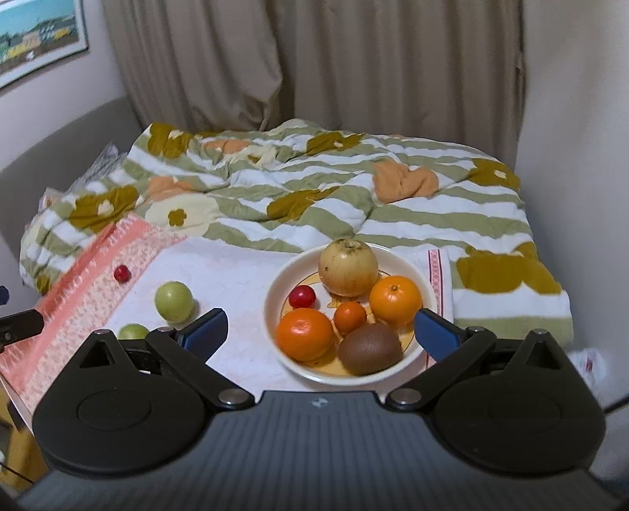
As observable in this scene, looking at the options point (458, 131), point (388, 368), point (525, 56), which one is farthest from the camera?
point (458, 131)

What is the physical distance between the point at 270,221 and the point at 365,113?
0.833m

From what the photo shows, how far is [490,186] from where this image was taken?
833mm

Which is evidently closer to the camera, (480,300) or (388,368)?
(388,368)

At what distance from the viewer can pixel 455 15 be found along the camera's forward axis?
0.865m

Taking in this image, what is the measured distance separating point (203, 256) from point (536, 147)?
1.150 meters

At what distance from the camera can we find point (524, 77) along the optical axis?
33.01 inches

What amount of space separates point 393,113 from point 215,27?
97.2 centimetres

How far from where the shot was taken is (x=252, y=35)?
1.060 metres

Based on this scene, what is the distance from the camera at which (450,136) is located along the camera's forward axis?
126.9 cm

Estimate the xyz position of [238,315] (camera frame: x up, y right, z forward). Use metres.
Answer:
(-0.094, -0.103, 0.363)

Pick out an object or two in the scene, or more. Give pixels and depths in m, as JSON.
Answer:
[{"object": "cream bowl", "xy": [275, 291], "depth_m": 0.356}, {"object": "yellow apple", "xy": [348, 267], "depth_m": 0.332}, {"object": "small tangerine", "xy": [350, 317], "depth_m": 0.303}, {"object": "small red fruit", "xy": [122, 273], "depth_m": 0.418}, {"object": "kiwi", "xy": [370, 349], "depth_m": 0.267}]

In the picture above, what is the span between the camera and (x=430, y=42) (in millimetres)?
982

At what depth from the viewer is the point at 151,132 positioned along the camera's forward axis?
3.679 ft

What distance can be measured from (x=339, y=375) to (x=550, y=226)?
3.035 feet

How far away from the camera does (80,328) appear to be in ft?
1.146

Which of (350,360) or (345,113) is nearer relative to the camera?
(350,360)

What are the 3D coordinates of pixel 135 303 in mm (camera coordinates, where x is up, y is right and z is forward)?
(-96, -286, 389)
